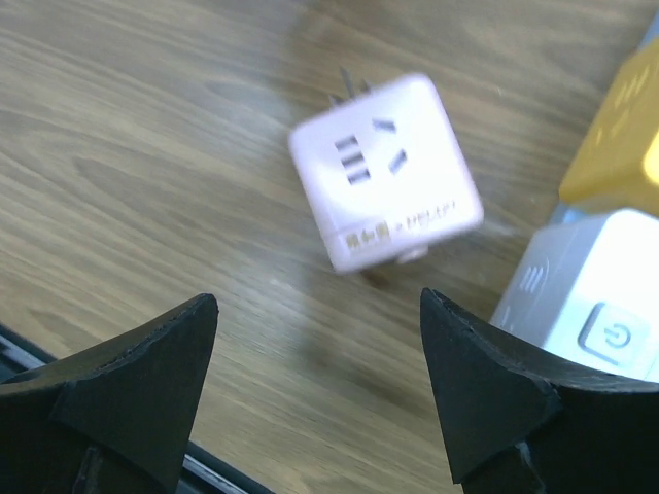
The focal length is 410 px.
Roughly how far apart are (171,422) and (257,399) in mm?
104

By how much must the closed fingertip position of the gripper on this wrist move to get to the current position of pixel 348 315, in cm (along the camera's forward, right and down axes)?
(5.1, 1.4, 1.3)

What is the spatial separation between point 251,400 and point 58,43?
0.762 feet

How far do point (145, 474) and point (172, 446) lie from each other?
0.050 feet

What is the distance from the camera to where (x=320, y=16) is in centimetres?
20.3

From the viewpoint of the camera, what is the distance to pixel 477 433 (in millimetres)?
92

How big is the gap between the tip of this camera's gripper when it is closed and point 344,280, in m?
0.053

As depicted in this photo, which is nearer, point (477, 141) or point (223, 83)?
point (477, 141)

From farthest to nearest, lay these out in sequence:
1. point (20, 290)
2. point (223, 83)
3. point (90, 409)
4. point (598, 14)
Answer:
point (20, 290)
point (223, 83)
point (598, 14)
point (90, 409)

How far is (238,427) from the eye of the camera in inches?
8.31

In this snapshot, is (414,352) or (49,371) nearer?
(49,371)

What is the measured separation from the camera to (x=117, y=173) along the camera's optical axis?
0.226 m

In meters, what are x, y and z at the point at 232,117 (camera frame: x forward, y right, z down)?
(0.212, -0.052, -0.069)

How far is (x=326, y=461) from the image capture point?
202 mm

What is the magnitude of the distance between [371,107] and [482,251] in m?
0.088

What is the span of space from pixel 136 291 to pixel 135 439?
0.491 feet

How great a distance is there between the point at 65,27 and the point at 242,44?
113mm

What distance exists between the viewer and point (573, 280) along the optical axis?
102 millimetres

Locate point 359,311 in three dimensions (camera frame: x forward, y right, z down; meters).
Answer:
(0.199, 0.014, 0.030)

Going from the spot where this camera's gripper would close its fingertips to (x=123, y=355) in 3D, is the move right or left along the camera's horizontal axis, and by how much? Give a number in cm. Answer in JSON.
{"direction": "left", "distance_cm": 4.1}

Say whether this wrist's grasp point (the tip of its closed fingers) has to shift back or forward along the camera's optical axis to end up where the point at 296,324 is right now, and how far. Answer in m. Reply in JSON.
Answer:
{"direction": "forward", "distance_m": 0.056}

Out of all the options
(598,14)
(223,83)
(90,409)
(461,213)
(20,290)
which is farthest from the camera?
(20,290)

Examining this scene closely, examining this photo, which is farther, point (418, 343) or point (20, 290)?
point (20, 290)

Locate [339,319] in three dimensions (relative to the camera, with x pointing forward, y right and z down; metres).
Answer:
(0.201, 0.004, 0.034)

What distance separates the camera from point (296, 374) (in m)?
0.205

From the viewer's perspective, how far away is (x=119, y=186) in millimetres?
226

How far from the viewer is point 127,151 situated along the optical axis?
22.5cm
